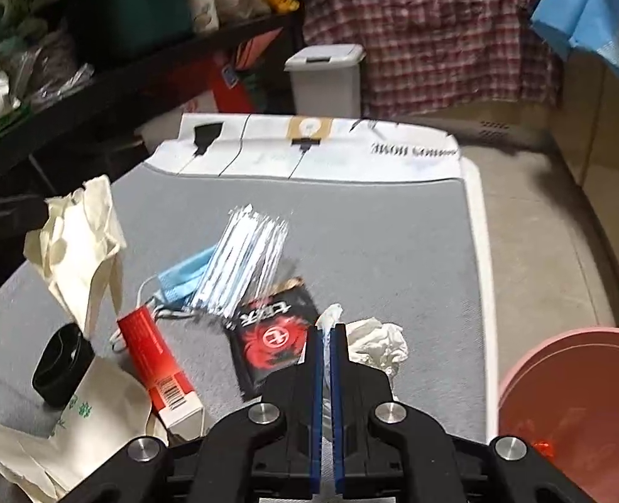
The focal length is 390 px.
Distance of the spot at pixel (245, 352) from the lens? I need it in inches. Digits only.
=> 10.3
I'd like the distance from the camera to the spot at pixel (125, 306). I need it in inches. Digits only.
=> 12.3
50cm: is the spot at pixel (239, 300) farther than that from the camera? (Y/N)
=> N
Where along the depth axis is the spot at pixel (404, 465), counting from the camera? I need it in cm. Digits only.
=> 6.6
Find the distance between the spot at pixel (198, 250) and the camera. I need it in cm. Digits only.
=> 36.4
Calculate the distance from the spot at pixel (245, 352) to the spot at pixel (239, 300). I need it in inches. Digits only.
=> 1.9
